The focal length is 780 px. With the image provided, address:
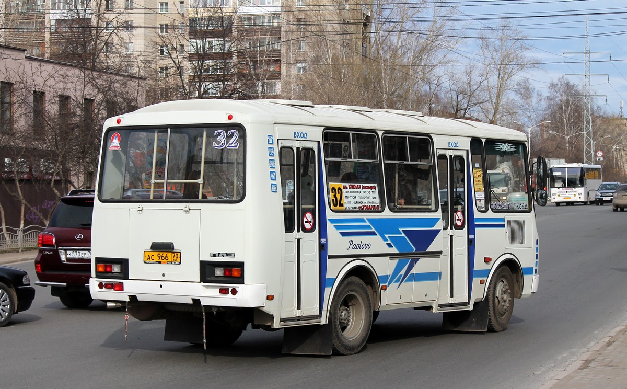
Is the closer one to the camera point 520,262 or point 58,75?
point 520,262

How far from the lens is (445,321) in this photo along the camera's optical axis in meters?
11.3

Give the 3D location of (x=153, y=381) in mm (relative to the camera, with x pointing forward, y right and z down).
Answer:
(7707, -1585, 1855)

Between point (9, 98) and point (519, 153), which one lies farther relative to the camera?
point (9, 98)

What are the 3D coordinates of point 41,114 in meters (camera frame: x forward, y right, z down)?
(28.59, -10.04, -2.96)

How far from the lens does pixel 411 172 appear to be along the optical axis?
10016 millimetres

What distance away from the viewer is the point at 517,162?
476 inches

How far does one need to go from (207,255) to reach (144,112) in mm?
1944

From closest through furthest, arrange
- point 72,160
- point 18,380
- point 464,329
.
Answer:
point 18,380
point 464,329
point 72,160

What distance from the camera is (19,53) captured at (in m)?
30.8

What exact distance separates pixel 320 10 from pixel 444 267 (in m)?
41.6

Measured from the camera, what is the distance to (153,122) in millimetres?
8648

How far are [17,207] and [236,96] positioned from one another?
11235mm

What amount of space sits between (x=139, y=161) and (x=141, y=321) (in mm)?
4100

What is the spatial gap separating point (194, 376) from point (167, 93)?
28850 mm

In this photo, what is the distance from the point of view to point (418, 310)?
45.0ft

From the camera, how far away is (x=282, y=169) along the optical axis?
8.35m

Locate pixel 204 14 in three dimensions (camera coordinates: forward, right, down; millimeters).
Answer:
(39875, -5597, -9249)

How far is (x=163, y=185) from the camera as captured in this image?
8484 mm

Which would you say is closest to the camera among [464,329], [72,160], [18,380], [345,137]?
[18,380]

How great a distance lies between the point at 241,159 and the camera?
8062 mm

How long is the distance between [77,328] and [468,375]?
588 cm
